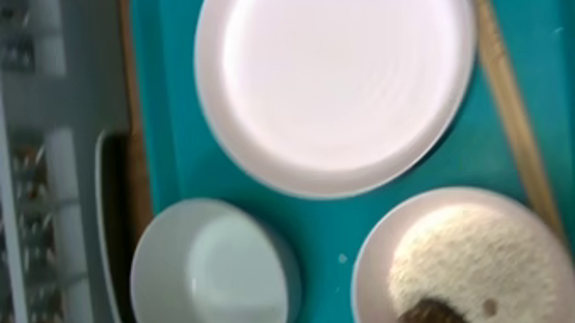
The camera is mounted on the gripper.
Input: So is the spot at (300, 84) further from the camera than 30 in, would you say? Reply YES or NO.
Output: NO
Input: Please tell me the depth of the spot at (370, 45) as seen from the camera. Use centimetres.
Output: 35
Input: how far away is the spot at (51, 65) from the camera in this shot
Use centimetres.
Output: 39
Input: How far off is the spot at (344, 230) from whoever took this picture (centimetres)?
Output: 36
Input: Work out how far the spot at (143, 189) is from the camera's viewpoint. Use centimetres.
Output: 44
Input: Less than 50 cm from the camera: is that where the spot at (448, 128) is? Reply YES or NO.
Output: YES
